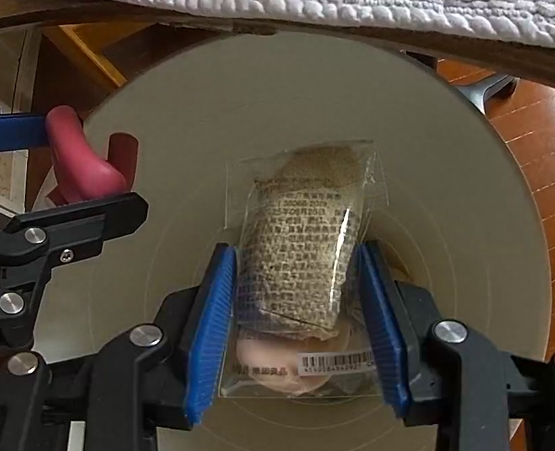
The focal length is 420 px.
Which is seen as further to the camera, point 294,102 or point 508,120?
point 508,120

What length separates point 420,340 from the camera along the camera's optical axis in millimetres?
80

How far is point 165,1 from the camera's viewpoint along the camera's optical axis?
118mm

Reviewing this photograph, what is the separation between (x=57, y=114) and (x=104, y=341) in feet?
0.537

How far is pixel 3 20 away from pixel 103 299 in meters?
0.188

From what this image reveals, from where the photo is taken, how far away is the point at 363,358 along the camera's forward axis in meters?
0.103

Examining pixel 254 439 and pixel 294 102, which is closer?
pixel 294 102

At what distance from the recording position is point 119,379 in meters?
0.071

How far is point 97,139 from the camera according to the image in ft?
0.770

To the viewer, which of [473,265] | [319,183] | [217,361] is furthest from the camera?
[473,265]

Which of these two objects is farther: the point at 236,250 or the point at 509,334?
the point at 509,334

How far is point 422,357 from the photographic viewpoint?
7.8 cm

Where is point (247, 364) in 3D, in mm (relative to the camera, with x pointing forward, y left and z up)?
(107, 8, -37)

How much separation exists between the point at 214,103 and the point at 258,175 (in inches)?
4.61

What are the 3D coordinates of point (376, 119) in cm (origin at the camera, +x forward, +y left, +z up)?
(18.8, -4.7, 4.9)

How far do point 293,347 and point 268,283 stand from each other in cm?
1.8

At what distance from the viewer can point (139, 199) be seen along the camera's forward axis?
0.150m

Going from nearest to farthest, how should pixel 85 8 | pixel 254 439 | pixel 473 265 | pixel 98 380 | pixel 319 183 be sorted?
pixel 98 380 < pixel 319 183 < pixel 85 8 < pixel 473 265 < pixel 254 439

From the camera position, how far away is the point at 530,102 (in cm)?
88.9

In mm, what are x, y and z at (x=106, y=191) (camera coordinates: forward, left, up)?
(147, 64, 11)

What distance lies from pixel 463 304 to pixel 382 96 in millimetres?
103

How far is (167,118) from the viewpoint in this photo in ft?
0.773

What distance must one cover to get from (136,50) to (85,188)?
1311 millimetres
